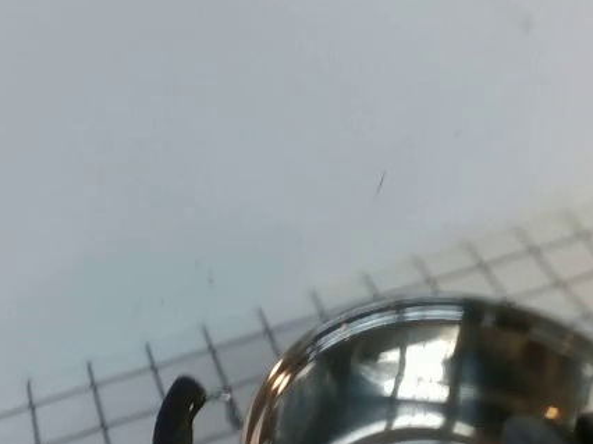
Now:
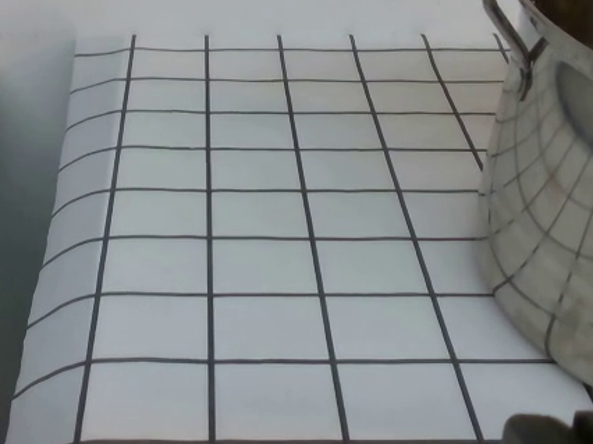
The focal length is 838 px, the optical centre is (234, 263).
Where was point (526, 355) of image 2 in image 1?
out of view
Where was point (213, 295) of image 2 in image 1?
out of view
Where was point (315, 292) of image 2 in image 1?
out of view
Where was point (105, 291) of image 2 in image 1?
out of view
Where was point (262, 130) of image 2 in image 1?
out of view
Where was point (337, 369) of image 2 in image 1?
out of view
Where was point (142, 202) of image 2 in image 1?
out of view
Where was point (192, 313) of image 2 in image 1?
out of view
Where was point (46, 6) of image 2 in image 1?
out of view
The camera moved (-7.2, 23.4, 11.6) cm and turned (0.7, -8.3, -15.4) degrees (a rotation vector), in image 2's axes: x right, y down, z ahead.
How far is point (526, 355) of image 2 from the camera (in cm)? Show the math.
In image 1: out of view, so can't triangulate
Estimated depth ≈ 35.4 cm
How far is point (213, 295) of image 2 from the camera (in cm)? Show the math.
In image 1: out of view, so can't triangulate
Estimated depth ≈ 37.9 cm
